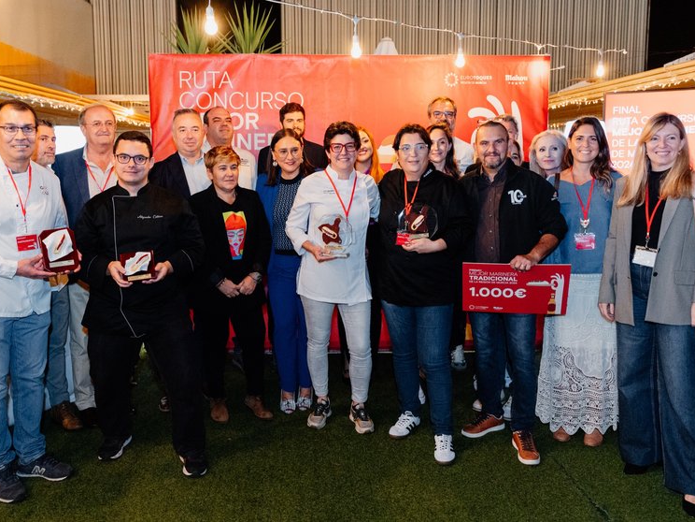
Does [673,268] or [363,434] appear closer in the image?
[673,268]

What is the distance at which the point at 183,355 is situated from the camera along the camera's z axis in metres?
2.90

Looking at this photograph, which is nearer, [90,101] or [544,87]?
[544,87]

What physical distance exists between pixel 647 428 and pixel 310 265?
1.88 m

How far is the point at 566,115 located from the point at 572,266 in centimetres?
928

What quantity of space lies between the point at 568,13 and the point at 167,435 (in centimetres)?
1410

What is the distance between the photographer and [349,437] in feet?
11.2

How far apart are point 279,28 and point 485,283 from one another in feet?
41.7

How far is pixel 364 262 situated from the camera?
333 centimetres

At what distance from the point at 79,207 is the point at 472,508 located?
104 inches

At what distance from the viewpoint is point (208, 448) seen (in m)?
3.28

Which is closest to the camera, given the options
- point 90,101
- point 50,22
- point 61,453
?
point 61,453

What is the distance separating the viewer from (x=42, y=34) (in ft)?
38.6

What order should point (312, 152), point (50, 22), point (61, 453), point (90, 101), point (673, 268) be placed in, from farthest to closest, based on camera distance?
1. point (50, 22)
2. point (90, 101)
3. point (312, 152)
4. point (61, 453)
5. point (673, 268)

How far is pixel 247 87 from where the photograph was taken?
4643 millimetres

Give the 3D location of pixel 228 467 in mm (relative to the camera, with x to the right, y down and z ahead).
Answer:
(-621, 1071, 3052)

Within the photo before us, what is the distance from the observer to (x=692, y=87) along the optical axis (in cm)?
687

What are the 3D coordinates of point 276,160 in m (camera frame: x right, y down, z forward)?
(-0.43, -0.60, 3.55)

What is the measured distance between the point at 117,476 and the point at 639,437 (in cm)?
259

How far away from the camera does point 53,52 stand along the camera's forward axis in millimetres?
12165

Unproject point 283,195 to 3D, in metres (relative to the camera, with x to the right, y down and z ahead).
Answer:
(-0.39, -0.39, 3.58)

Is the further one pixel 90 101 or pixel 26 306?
pixel 90 101

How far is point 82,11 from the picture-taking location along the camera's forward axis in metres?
13.5
